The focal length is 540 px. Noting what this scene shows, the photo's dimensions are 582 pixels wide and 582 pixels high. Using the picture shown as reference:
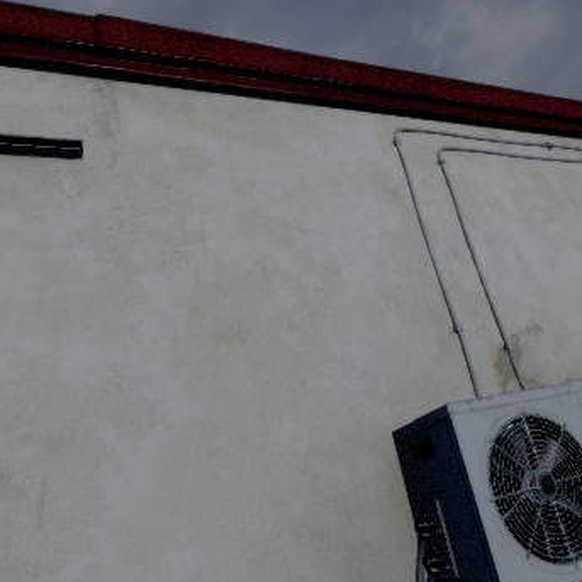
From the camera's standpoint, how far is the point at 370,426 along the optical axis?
195 cm

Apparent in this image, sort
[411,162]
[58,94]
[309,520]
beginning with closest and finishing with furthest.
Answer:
[309,520] < [58,94] < [411,162]

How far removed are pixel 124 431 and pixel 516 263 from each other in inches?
73.1

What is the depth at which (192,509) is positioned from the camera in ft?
5.53

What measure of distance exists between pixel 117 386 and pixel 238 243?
0.67 m

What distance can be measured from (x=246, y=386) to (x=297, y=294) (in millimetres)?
408

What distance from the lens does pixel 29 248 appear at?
189cm

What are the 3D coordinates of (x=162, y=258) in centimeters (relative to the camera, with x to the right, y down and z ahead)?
(-44, -12, 200)

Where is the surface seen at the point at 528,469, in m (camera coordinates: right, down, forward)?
(0.74, 0.55, 1.63)

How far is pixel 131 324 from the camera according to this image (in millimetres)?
1872

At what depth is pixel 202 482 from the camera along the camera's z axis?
1724 mm

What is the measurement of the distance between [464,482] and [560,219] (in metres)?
1.84

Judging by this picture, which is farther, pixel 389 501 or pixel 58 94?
pixel 58 94

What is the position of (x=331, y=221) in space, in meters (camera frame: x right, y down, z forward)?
(0.18, -0.30, 2.30)

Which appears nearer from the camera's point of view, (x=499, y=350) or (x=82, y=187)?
(x=82, y=187)

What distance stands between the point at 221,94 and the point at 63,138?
2.27ft

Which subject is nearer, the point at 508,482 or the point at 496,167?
the point at 508,482

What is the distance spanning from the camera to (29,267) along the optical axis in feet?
6.11

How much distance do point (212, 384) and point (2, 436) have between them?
58 centimetres

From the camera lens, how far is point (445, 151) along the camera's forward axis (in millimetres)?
2730

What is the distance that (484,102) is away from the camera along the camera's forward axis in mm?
2893

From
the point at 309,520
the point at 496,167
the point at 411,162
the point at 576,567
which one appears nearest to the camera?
the point at 576,567

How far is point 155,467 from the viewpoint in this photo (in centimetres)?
171
